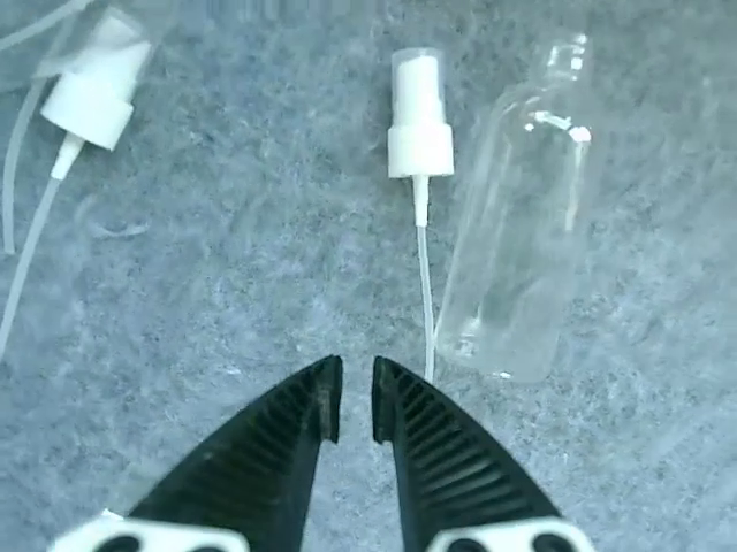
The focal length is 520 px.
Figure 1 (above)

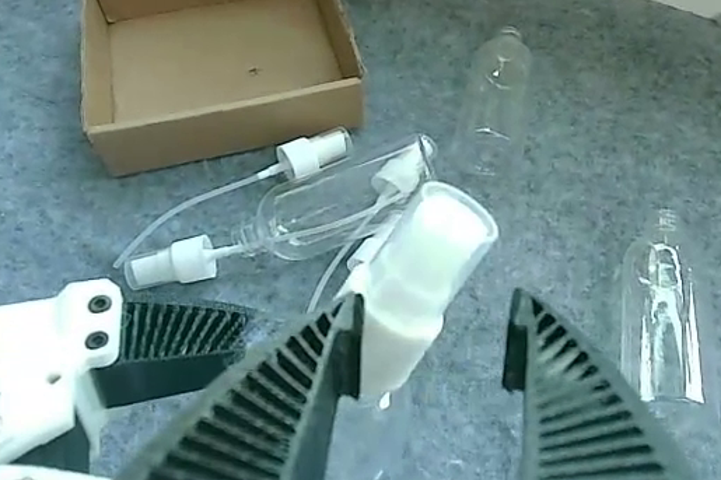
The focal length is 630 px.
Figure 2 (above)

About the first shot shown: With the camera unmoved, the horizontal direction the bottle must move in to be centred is left.
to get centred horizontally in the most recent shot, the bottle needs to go left.
